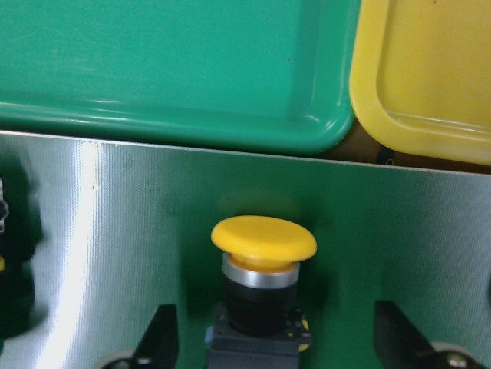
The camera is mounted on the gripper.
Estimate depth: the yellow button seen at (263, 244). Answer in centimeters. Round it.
It's about 13 cm away.
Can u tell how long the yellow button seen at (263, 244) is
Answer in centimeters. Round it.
4 cm.
